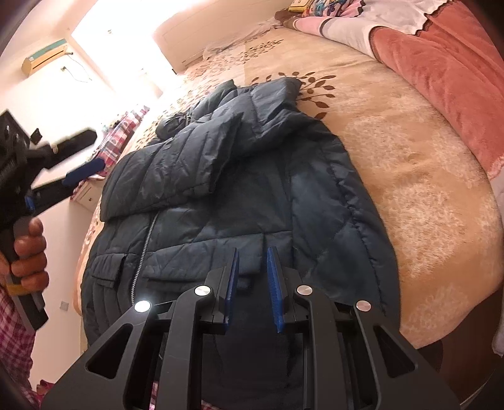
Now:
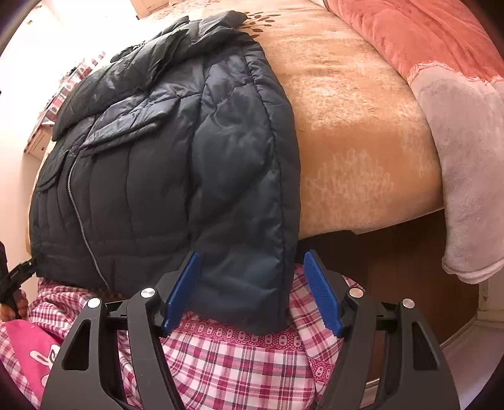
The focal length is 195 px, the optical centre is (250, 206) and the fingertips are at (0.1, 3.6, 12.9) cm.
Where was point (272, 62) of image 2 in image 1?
[358, 166]
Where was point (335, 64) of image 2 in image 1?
[420, 160]
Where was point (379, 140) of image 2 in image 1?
[464, 269]
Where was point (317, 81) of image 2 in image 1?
[410, 196]
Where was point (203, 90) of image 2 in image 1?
[293, 225]
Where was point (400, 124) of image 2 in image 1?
[482, 239]
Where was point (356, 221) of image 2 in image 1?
[431, 340]
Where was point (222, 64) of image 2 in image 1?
[305, 177]
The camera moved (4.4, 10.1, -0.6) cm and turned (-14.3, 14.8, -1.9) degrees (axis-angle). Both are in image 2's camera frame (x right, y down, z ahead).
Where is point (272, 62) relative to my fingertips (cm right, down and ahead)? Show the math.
Match in image 1: (358, 166)
Lens distortion: too large to triangulate
Depth by eye ≈ 21.1 cm
Right of the camera ≈ 3.0 cm
Down from the camera ≈ -19.5 cm
From the fingertips = (right, down, depth) - fingertips = (3.0, -19.5, 21.1) - (0.1, 3.6, 12.9) = (2.9, -23.1, 8.2) cm
Would closing now pinch that exact spot? no
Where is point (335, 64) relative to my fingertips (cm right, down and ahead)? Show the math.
Match in image 1: (420, 160)
Lens distortion: too large to triangulate
Depth by eye ≈ 19.4 cm
Right of the camera ≈ 11.5 cm
Down from the camera ≈ -19.3 cm
From the fingertips = (right, down, depth) - fingertips = (11.5, -19.3, 19.4) - (0.1, 3.6, 12.9) = (11.4, -22.9, 6.5) cm
Would closing now pinch that exact spot? no
